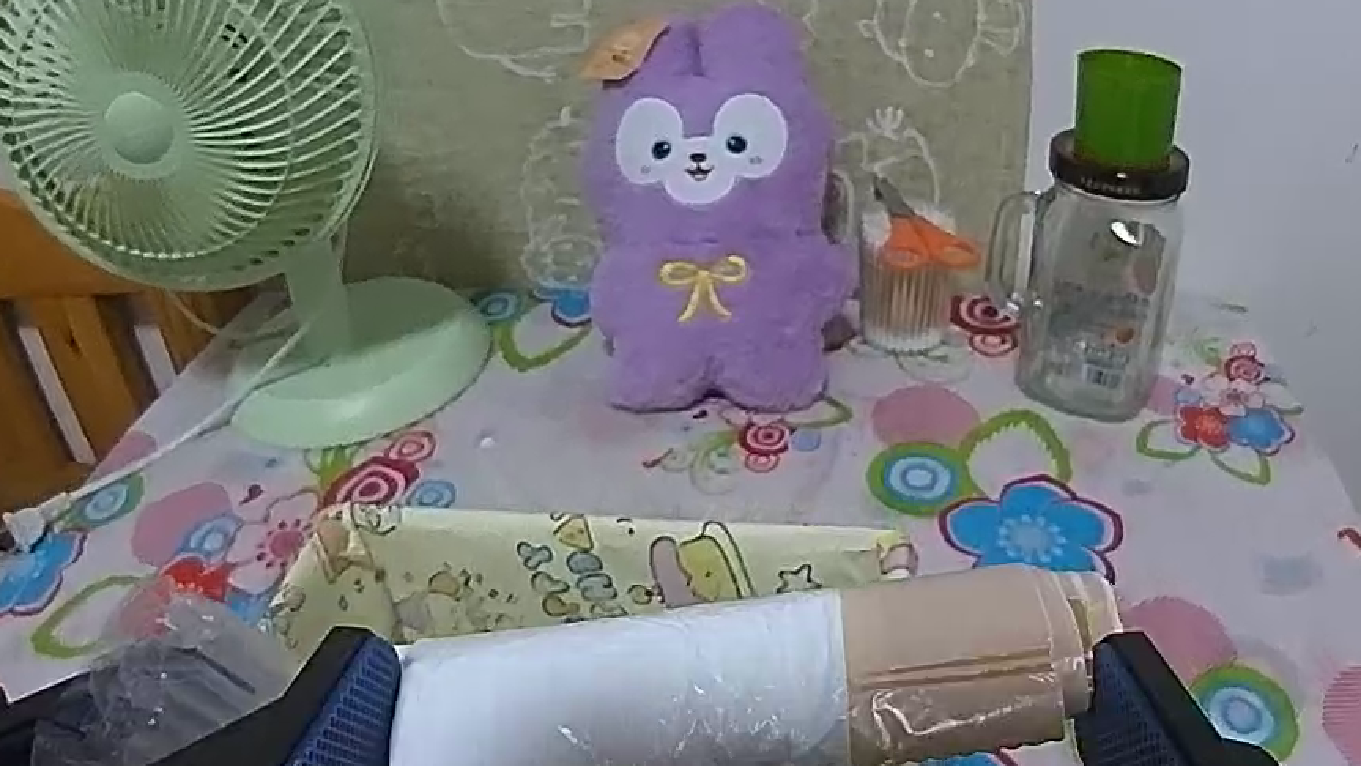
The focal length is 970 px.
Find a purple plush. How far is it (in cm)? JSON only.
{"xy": [714, 287], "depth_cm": 49.3}
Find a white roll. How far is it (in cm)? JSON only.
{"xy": [608, 714], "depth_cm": 10.9}
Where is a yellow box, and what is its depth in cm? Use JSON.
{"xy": [391, 571], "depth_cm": 32.1}
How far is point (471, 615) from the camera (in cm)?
32.5
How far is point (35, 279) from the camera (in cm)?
65.9
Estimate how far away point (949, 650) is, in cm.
11.1
